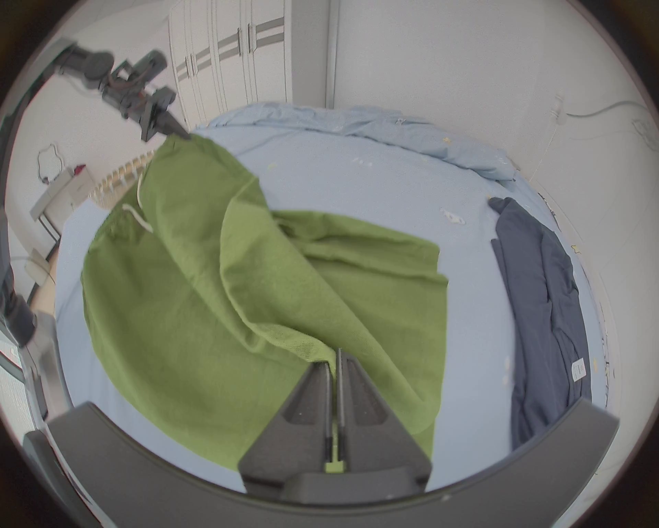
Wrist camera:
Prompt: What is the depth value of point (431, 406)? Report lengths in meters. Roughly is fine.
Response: approximately 0.10 meters

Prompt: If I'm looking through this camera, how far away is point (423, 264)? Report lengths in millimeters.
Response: approximately 191 millimeters

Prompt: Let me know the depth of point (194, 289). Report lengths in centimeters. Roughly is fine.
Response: approximately 15 centimeters

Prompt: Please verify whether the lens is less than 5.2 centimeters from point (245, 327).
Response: no

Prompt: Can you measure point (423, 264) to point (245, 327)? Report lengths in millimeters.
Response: approximately 192 millimeters

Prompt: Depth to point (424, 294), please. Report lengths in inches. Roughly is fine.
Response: approximately 7 inches

